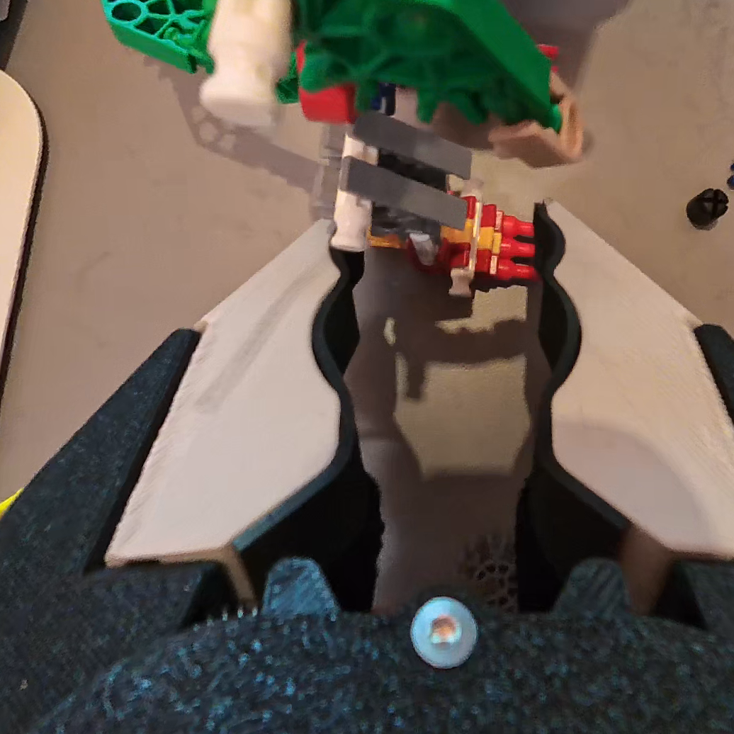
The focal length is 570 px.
What is the distance between the camera and point (457, 326)? A rough figure will do. 16 cm
Distance of point (25, 386) from the lens? A rough figure will do. 18 cm
Point (207, 459) or point (705, 149), farther from camera? point (705, 149)
What's the z-distance of point (697, 220) from the camera? A rough figure will do. 15 cm
